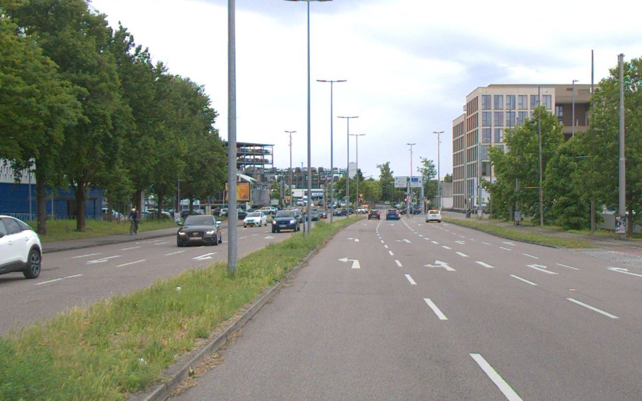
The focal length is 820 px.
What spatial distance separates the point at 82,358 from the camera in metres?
7.20

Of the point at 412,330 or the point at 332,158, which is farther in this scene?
the point at 332,158

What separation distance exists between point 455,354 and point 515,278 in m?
11.5

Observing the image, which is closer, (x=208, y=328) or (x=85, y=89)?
(x=208, y=328)

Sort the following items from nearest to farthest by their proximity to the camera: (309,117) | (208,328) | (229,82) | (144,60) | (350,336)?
(208,328) → (350,336) → (229,82) → (309,117) → (144,60)

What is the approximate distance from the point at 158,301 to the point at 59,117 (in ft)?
106

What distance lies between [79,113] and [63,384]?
39.8 m

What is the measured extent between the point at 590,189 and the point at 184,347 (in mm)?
44761

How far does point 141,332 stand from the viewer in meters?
8.65

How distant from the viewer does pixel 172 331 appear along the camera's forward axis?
8.48 meters

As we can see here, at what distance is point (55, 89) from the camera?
41112mm

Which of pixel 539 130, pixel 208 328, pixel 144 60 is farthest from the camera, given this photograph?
pixel 539 130

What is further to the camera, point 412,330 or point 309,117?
point 309,117

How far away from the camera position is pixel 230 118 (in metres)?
16.7

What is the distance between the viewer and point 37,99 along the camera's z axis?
4148cm

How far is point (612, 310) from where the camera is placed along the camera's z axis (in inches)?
533

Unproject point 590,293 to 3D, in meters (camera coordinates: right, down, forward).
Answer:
(5.56, 1.84, 16.52)

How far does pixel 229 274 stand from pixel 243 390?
9.41 meters

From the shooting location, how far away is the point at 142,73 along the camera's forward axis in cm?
5801

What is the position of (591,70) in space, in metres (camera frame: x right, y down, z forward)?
(17.43, -7.99, 51.82)

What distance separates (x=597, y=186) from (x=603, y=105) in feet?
15.7

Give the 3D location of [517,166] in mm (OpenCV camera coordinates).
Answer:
(17706, -2939, 72556)

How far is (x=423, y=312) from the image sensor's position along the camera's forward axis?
509 inches
